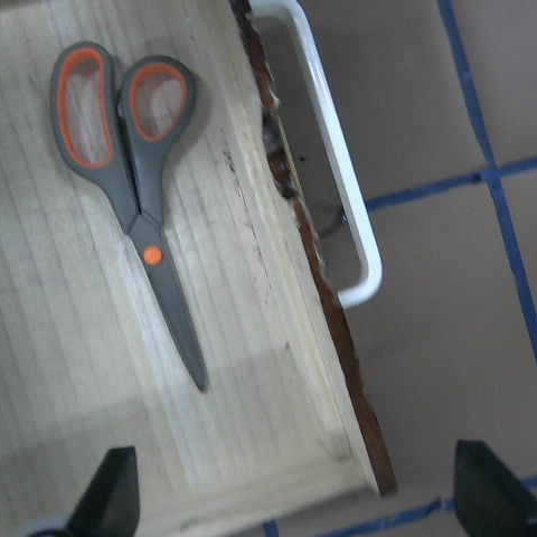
[request] Current distance from fingertips to the handle at (314,86)?
(1) 11.6 cm (2) 18.3 cm
[reply] 2
